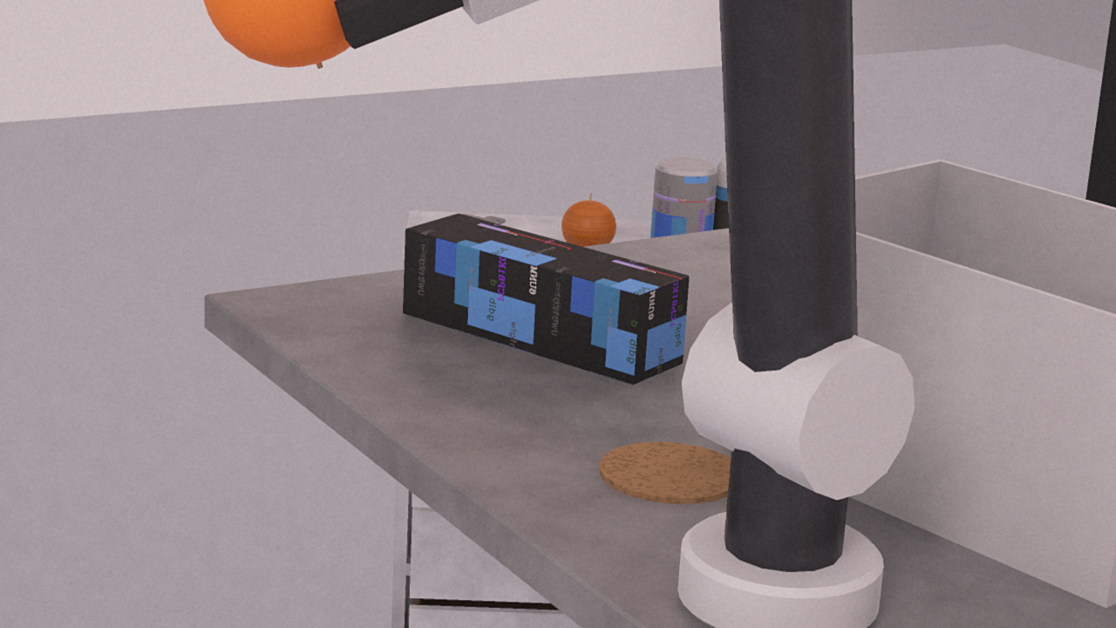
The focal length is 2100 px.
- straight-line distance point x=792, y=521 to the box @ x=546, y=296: 0.4 meters
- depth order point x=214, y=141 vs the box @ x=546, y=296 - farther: point x=214, y=141
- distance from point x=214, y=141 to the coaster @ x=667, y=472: 4.4 meters
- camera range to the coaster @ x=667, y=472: 1.3 meters
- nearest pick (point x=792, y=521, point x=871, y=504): point x=792, y=521
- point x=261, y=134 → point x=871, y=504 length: 4.5 meters
